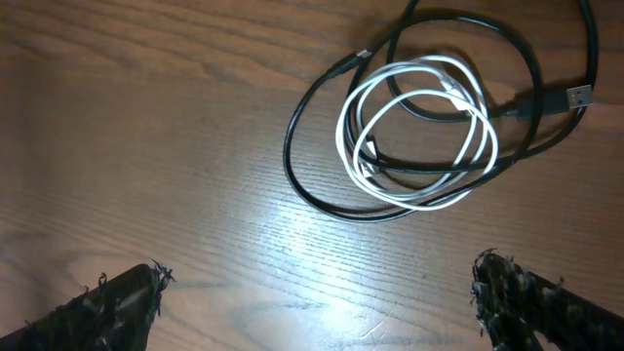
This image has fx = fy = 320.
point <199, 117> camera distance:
262 mm.
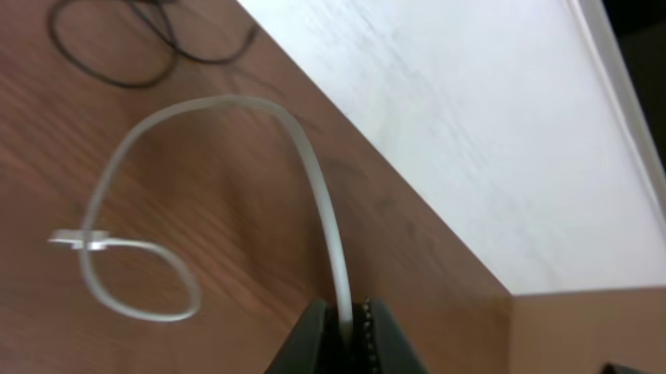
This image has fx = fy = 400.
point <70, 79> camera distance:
378 mm.
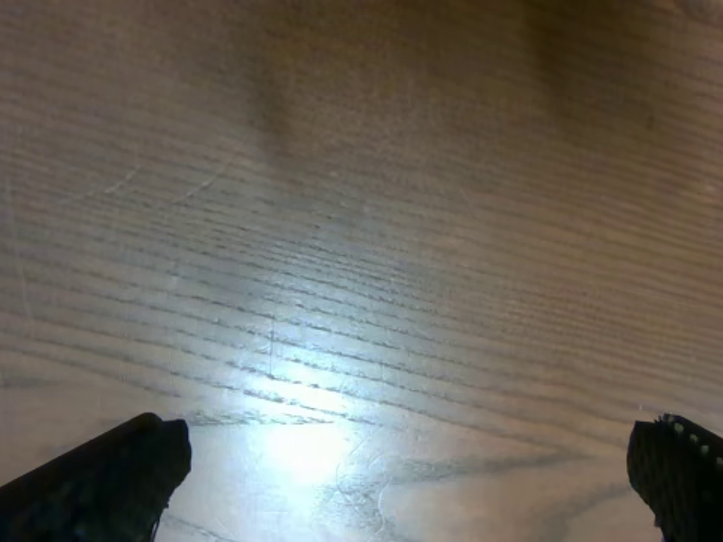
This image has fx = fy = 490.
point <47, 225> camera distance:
175 mm.
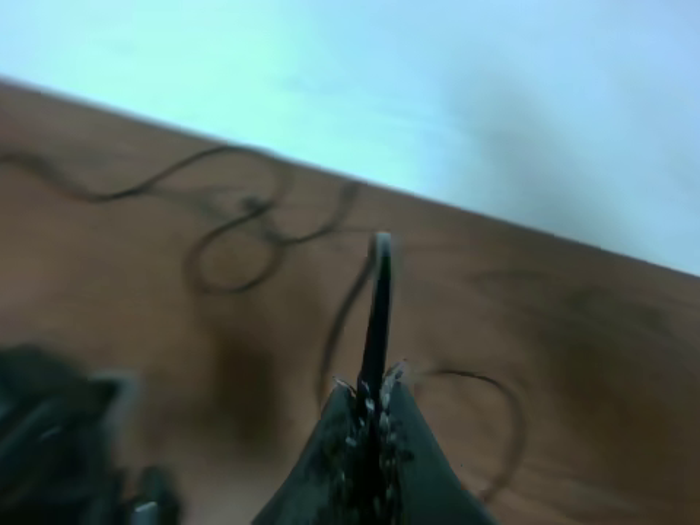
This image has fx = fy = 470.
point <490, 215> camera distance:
654 mm.
